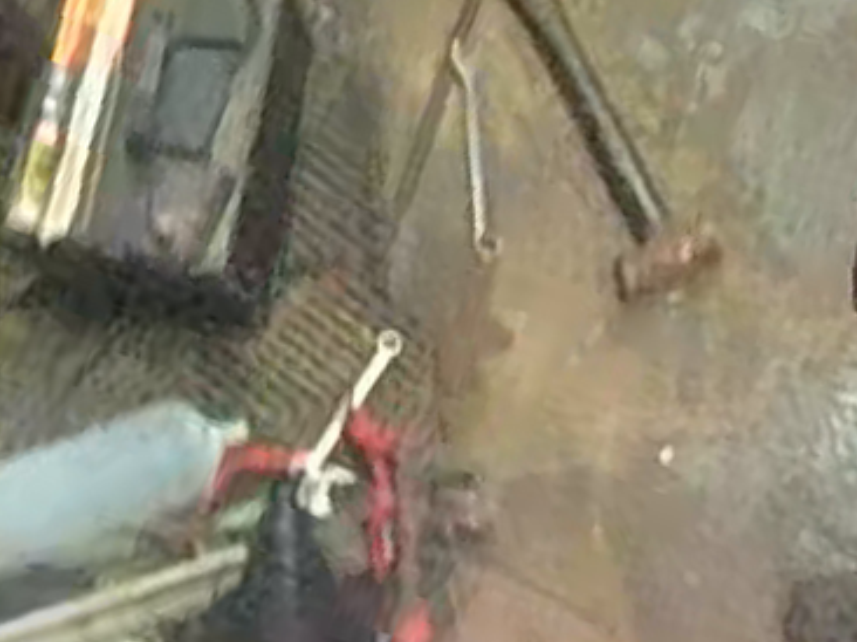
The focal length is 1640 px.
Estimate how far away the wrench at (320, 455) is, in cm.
139.7
